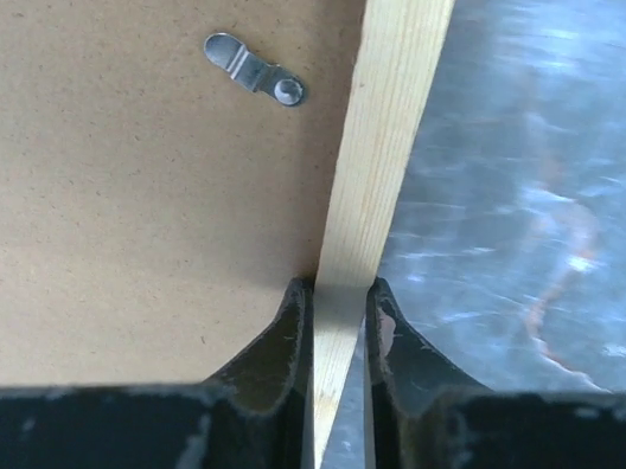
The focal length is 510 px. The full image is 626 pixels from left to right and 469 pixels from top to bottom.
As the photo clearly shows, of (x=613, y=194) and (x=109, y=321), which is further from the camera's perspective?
(x=109, y=321)

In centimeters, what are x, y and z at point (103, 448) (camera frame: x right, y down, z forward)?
(-1.3, 1.3, 3.3)

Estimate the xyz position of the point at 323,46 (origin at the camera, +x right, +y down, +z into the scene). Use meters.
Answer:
(0.002, -0.040, 0.109)

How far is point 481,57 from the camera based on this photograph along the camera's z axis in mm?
108

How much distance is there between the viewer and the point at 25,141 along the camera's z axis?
5.30 inches

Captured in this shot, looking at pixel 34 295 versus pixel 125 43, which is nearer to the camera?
pixel 125 43

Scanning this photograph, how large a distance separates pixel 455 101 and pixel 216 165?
6.1 cm

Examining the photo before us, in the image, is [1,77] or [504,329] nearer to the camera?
[1,77]

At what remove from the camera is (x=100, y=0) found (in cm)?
10.9

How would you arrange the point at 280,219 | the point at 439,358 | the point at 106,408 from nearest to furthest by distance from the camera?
1. the point at 106,408
2. the point at 439,358
3. the point at 280,219

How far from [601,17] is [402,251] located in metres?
0.077

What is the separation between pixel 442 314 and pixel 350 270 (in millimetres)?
45

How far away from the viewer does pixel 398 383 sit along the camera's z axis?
7.6 cm

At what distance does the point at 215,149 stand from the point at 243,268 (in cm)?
3.9

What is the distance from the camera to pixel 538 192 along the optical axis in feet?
0.416

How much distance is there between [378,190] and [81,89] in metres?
0.074

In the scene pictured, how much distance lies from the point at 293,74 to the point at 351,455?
0.167 meters

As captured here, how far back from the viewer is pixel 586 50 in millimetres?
103

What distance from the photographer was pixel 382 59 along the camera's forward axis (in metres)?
0.100

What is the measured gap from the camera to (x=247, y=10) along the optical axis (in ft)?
0.349

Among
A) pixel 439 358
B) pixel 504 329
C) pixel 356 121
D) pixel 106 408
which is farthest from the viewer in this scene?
pixel 504 329

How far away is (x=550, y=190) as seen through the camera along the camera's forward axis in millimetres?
126

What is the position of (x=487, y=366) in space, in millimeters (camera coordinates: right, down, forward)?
(61, 46, 174)
